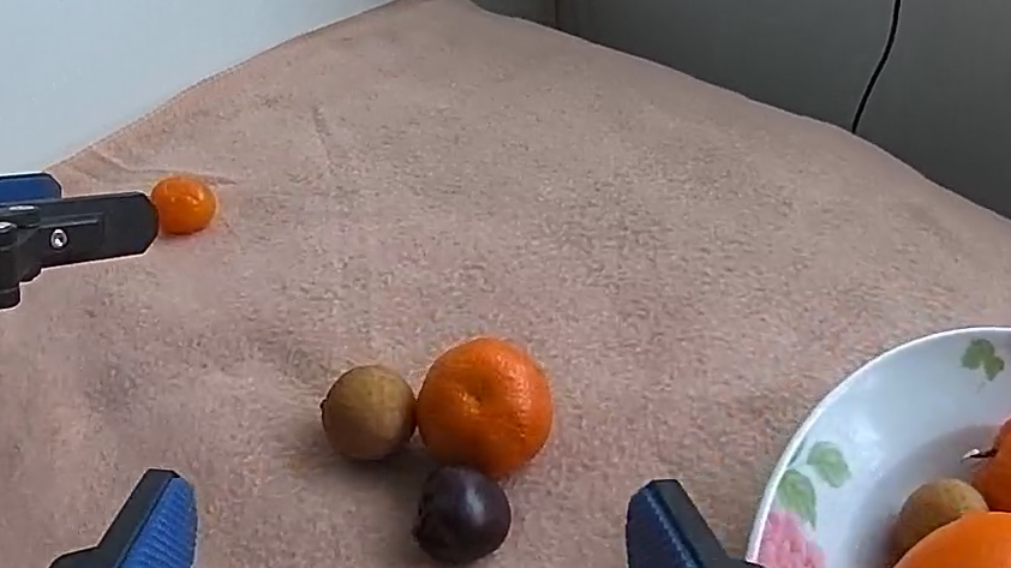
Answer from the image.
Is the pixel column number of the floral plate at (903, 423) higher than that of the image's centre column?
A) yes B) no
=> A
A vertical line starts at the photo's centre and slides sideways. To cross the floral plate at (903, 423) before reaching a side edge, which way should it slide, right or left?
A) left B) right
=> B
